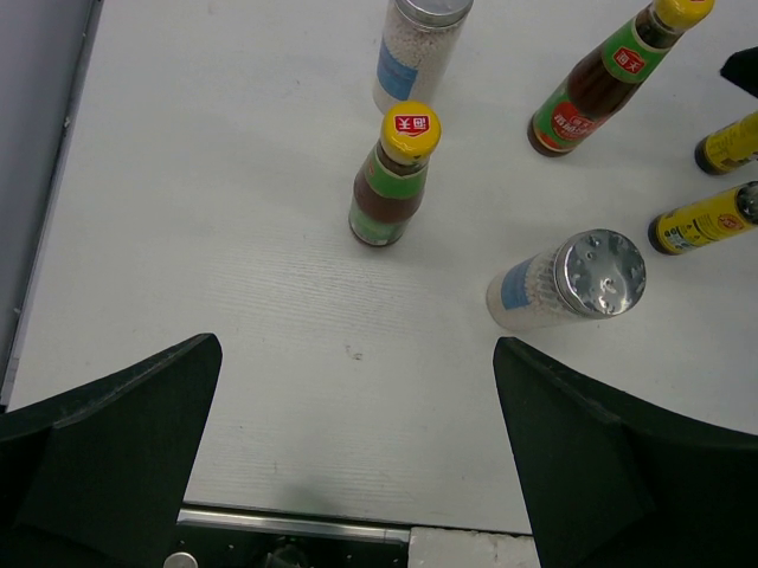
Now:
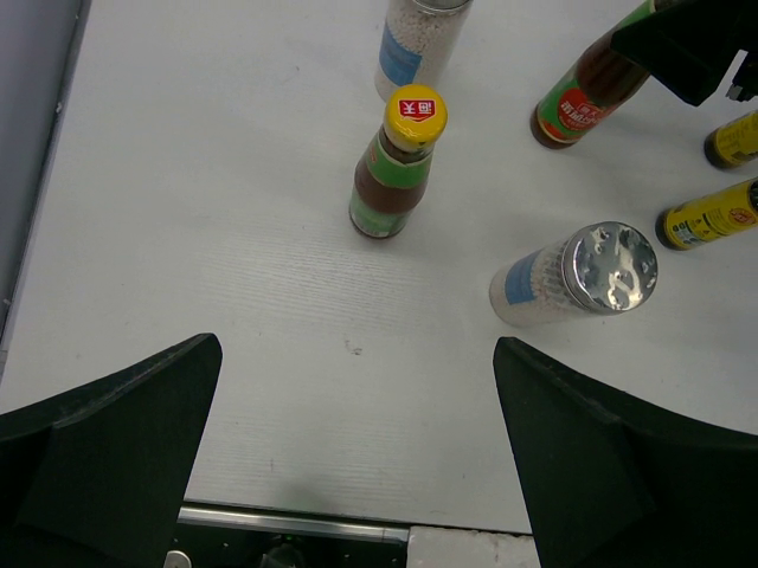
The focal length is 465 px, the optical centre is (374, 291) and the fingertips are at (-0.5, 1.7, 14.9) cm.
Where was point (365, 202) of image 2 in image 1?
[364, 212]
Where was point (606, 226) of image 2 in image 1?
[596, 233]
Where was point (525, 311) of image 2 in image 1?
[520, 316]
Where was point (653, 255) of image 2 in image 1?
[641, 260]
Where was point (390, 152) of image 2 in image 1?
[387, 165]
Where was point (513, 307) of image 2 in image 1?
[509, 312]
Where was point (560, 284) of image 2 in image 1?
[553, 290]
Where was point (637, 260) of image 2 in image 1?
[626, 266]
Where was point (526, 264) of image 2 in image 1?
[520, 270]
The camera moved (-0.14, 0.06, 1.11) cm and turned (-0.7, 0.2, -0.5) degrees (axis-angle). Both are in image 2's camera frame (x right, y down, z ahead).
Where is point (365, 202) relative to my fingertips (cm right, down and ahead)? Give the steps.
Same point in image 1: (364, 212)
Lens distortion: small
Corrected for the turn = (364, 212) rotated by (0.7, -0.2, 0.5) degrees = (363, 206)
Disparity in y = 206 - 202 = 4 px, too small to triangulate
Depth ≈ 32.9 cm
Right of the camera = (x - centre x) * depth / focal length = (365 - 374) * 32.9 / 465 = -0.6 cm
Down from the camera = (y - centre y) * depth / focal length = (202 - 291) * 32.9 / 465 = -6.3 cm
From the fingertips = (right, down, depth) - fingertips = (-0.6, -6.3, 32.9) - (-0.5, 1.7, 14.9) = (-0.1, -8.0, 18.0) cm
Between the fingers? no
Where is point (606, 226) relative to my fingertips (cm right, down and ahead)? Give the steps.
Same point in image 1: (596, 233)
Lens distortion: small
Corrected for the turn = (596, 233) rotated by (0.7, -0.2, 0.5) degrees = (595, 229)
Disparity in x = 595 - 606 = -11 px
Pixels from centre = 595 - 374 = 221 px
Depth = (focal length * move right - pixels from centre * move ahead) / disparity = (465 * (-0.14) - 221 * 1.11) / (-11) = (-65.1 - 245.31) / (-11) = -310.41 / (-11) = 28.2 cm
Right of the camera ≈ 14.3 cm
Down from the camera ≈ -4.0 cm
From the fingertips = (right, down, depth) - fingertips = (14.3, -4.0, 28.2) - (-0.5, 1.7, 14.9) = (14.8, -5.7, 13.3) cm
Between the fingers? no
